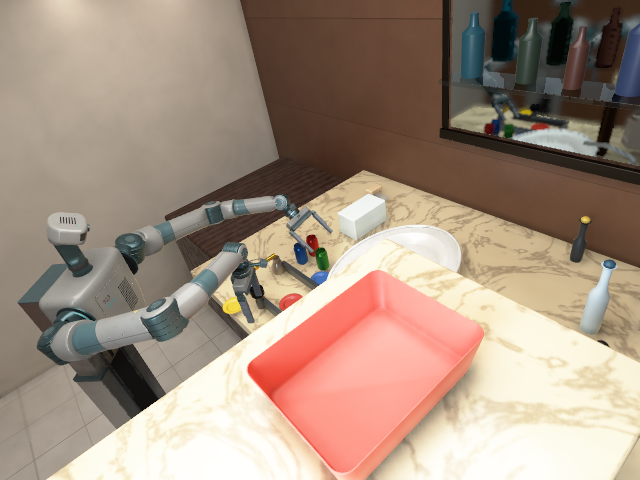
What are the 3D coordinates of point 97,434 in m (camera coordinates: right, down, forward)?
(-1.357, 1.186, 2.510)

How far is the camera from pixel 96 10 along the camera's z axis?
2406 millimetres

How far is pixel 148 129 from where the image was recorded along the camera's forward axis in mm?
2837

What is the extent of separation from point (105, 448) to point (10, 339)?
7.985 ft

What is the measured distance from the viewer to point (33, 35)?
226.8cm

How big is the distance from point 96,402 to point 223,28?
2489mm

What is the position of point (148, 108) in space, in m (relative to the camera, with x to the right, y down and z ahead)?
(-1.161, -0.890, 2.787)

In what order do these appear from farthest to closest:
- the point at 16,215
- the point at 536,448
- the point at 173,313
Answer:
the point at 16,215 > the point at 173,313 > the point at 536,448

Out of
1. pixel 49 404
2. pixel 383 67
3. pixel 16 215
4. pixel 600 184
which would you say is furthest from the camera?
pixel 49 404

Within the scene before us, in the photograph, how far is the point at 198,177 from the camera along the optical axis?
320.6 cm

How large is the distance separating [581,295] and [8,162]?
9.957ft

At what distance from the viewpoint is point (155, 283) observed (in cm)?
330.7

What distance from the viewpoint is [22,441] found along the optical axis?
256.0cm

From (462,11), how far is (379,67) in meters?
0.584

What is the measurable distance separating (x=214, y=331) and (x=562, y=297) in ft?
7.476

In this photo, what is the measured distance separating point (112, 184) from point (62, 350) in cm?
187.3

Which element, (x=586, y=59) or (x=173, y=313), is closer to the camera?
(x=173, y=313)

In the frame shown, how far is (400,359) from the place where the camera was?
988 millimetres

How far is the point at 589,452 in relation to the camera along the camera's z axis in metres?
0.763

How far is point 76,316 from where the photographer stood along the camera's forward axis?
4.382ft

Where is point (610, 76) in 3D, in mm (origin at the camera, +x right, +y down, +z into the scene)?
(1011, -569, 1433)

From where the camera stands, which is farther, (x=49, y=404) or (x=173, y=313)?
(x=49, y=404)

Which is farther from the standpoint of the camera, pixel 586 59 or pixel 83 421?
pixel 83 421
